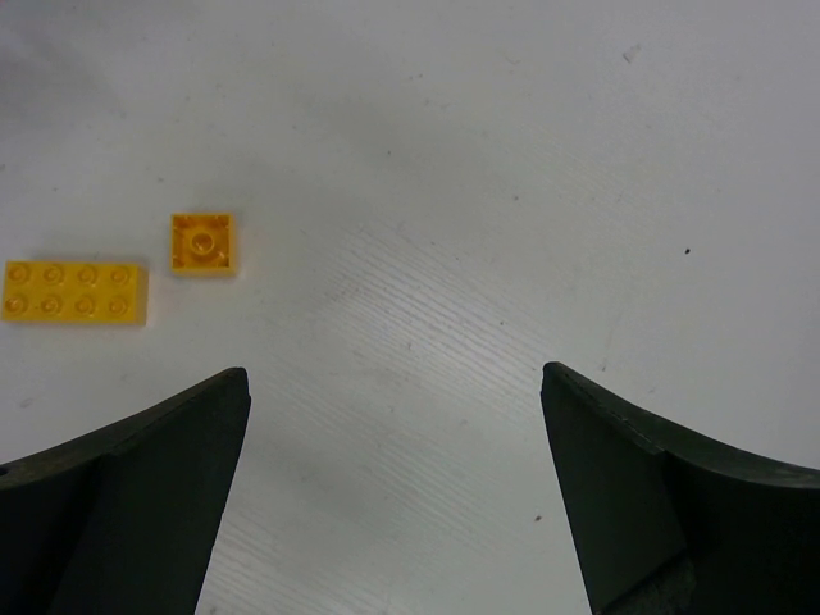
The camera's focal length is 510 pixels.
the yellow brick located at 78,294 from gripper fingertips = 0.206 meters
